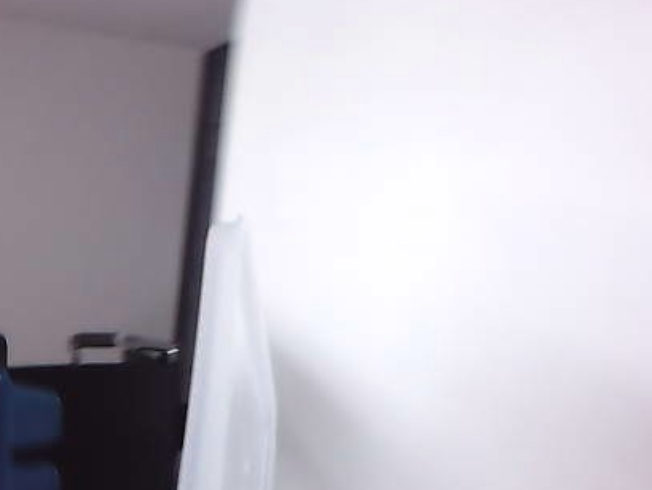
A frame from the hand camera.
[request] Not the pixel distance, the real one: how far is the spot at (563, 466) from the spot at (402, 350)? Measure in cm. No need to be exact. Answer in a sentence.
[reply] My estimate is 10 centimetres.
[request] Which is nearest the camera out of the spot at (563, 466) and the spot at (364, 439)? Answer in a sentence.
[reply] The spot at (563, 466) is closer to the camera.
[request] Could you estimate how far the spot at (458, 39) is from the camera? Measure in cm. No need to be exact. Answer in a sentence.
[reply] It's about 28 centimetres away.
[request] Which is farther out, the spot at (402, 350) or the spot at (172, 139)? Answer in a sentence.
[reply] My answer is the spot at (172, 139).
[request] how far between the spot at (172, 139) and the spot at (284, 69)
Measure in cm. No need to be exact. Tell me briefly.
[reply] Looks like 322 centimetres.
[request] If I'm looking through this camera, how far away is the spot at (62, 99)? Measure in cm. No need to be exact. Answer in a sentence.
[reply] It's roughly 332 centimetres from the lens.
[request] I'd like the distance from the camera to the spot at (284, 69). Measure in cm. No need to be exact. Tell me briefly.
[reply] Roughly 47 centimetres from the viewpoint.
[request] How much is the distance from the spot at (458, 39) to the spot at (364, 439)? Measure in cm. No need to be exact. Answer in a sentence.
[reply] The distance is about 17 centimetres.
